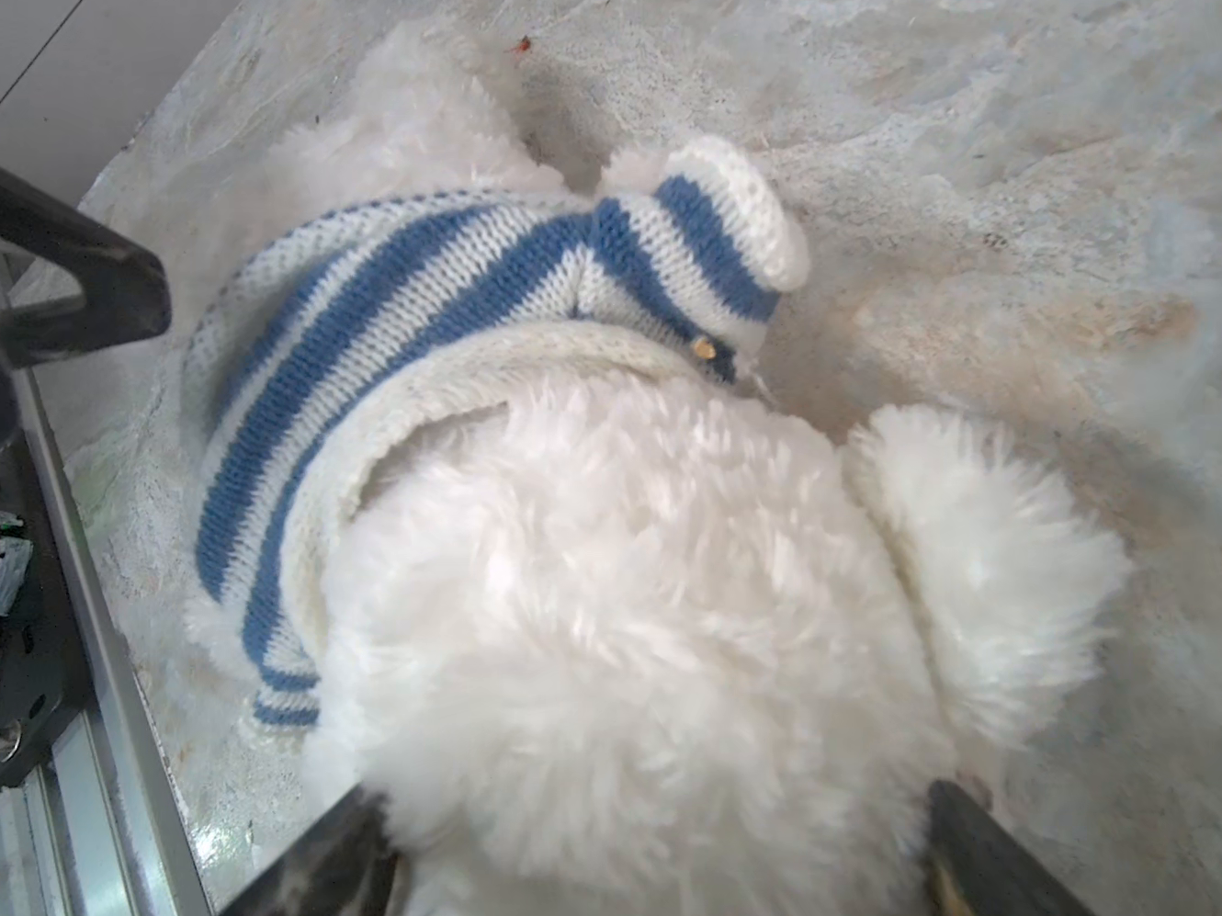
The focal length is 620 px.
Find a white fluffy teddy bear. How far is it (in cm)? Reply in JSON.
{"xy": [653, 634], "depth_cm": 8.4}
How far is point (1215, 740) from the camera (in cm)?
12.9
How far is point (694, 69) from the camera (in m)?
0.244
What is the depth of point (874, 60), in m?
0.213
